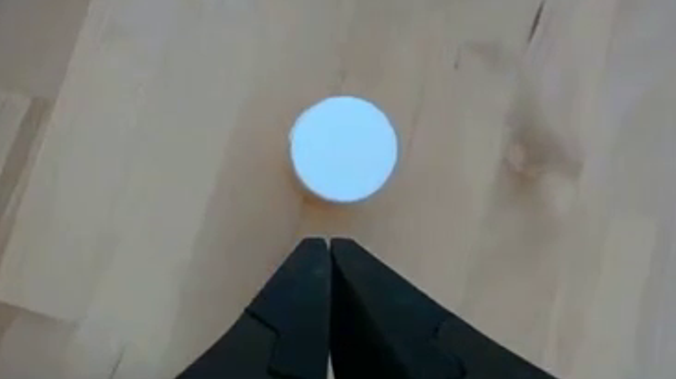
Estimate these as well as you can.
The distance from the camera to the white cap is twenty-five centimetres.
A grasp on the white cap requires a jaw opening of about five centimetres.
